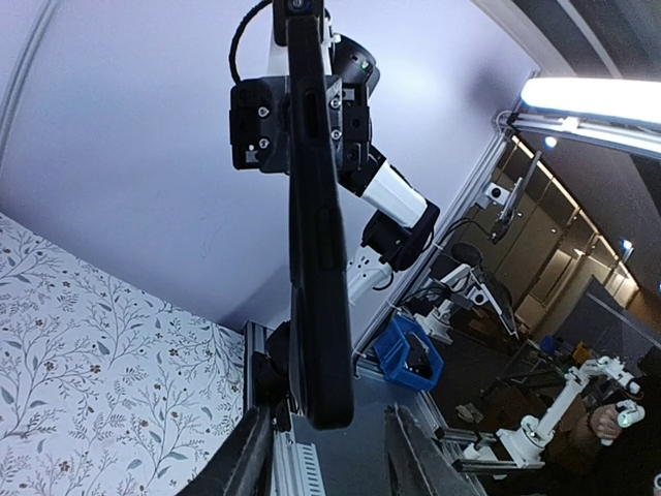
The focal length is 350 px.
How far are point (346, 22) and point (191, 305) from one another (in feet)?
2.30

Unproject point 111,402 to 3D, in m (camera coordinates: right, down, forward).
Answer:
(-0.310, 0.228, 0.405)

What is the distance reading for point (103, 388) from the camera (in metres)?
0.42

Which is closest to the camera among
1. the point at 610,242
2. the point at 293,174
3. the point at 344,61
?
the point at 293,174

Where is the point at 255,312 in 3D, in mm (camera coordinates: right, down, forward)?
(-167, 162, 802)

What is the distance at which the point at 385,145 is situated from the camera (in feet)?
2.37

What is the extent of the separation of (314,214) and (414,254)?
49.6 cm

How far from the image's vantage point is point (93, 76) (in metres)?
0.55

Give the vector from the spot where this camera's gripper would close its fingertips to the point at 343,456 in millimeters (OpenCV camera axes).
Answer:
(29, 340, 475)

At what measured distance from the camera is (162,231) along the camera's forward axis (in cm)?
69.4

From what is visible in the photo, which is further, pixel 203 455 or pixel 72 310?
pixel 72 310

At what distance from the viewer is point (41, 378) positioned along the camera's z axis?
0.35 m

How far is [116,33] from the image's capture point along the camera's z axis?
532mm

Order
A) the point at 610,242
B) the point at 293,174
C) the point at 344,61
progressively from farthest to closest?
the point at 610,242 > the point at 344,61 > the point at 293,174

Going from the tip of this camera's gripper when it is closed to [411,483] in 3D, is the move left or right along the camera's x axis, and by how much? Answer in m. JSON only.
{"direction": "right", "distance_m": 0.018}

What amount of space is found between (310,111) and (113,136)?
0.69 m

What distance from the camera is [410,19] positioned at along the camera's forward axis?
2.061ft

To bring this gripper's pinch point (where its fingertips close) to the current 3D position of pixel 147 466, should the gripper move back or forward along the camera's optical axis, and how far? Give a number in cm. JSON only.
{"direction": "forward", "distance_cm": 26.0}

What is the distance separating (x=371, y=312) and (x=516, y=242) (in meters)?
3.94

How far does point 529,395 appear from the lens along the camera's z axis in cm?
233.9

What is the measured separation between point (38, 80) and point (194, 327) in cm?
64.6

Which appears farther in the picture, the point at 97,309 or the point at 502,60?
the point at 502,60

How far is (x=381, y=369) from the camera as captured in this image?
0.95 meters

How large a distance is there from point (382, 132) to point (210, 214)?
39.8cm

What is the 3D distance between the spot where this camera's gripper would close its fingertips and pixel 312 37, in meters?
0.13

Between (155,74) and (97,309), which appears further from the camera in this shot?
(155,74)

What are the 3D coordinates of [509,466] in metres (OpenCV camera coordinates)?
(0.500, 0.612, 0.743)
